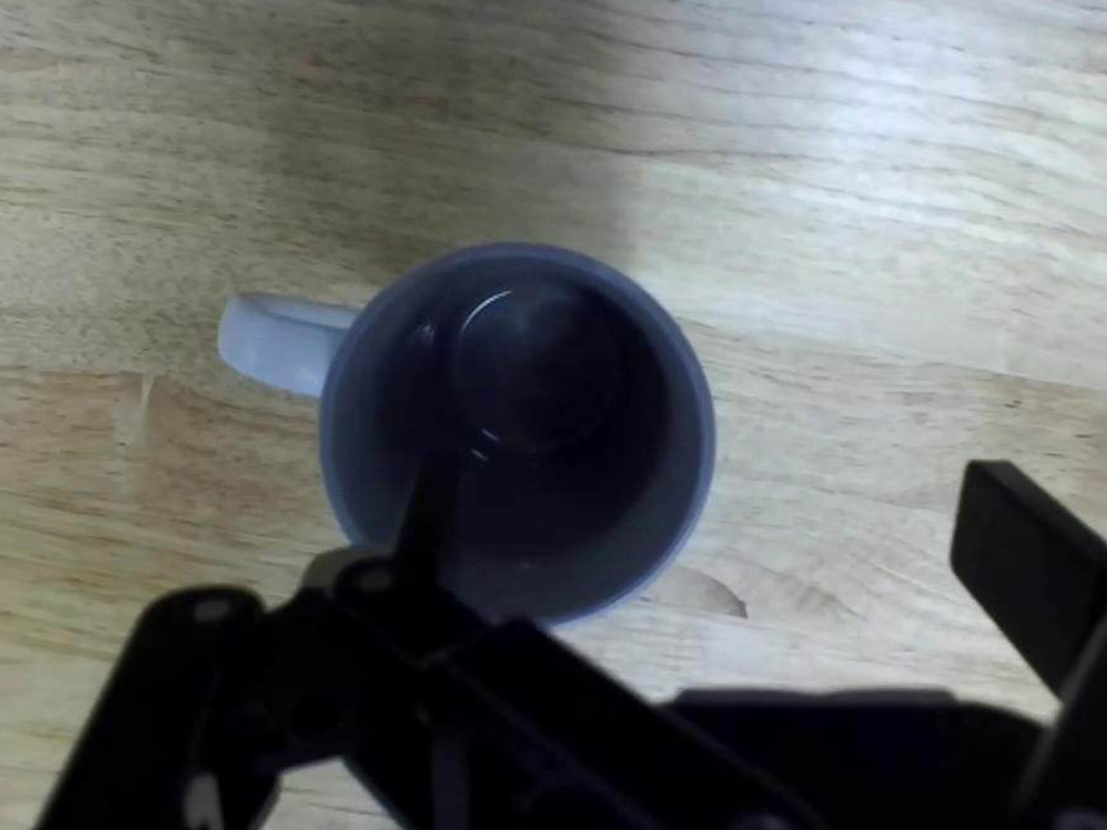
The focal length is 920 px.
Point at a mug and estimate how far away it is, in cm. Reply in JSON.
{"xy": [511, 362], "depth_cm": 31.7}
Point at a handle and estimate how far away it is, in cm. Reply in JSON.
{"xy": [281, 331], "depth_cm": 21.7}
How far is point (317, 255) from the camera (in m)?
0.32
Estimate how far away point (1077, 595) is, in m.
0.13
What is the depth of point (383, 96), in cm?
30.9
